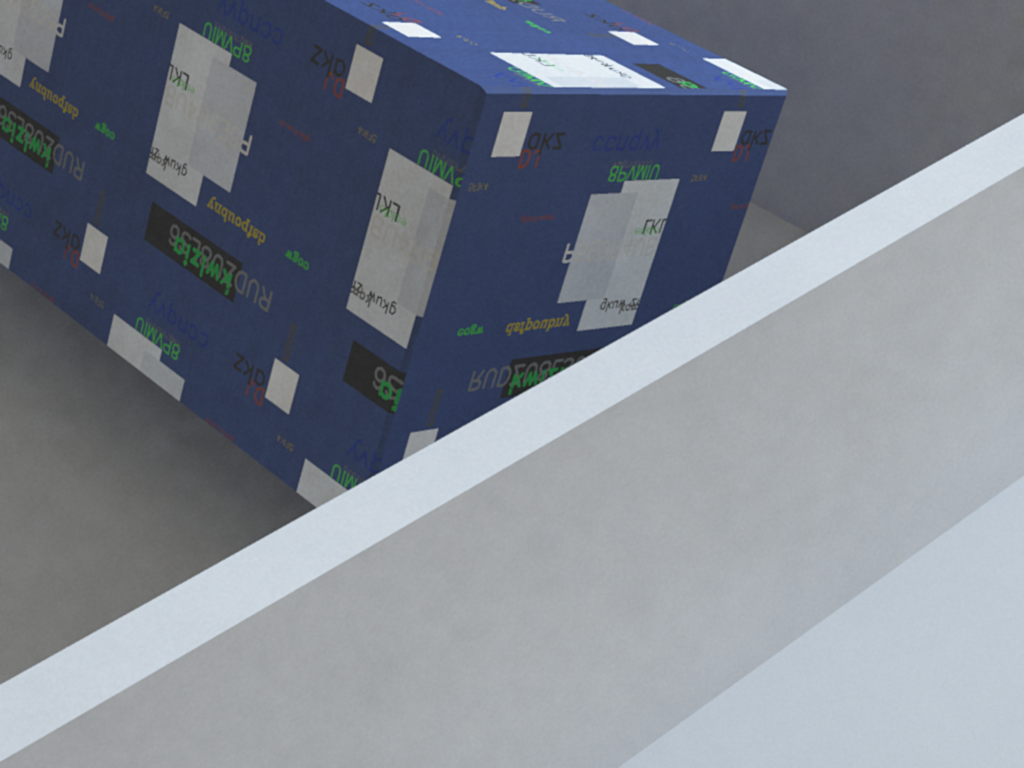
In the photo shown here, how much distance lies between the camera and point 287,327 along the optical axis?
0.328 m

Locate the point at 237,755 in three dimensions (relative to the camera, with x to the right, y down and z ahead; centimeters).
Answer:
(-3.3, 4.5, 25.3)

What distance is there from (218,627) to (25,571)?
4.83 inches

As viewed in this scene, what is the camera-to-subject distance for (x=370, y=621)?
0.851ft

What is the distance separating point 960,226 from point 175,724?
0.487 feet

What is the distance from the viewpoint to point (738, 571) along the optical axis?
0.322 m

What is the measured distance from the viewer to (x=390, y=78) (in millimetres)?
307

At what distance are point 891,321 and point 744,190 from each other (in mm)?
45

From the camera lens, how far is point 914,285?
0.319m

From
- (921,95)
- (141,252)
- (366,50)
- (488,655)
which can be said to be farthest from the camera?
(921,95)

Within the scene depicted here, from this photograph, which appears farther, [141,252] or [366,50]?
[141,252]

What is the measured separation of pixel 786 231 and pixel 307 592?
0.219 meters

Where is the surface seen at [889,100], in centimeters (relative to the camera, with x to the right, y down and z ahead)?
(7.4, -5.6, 40.9)

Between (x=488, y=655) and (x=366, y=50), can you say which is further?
(x=366, y=50)

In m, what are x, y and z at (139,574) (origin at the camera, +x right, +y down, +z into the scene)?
(-0.063, 0.032, 0.353)

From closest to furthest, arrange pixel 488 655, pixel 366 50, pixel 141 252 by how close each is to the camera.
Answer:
1. pixel 488 655
2. pixel 366 50
3. pixel 141 252

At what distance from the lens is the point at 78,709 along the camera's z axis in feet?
0.754

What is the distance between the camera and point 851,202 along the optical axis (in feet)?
1.405

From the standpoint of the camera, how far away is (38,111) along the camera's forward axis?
0.368 m

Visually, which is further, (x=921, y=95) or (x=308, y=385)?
(x=921, y=95)

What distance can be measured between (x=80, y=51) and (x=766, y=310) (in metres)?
0.136

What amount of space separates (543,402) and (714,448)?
0.035 m

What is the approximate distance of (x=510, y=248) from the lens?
315 millimetres
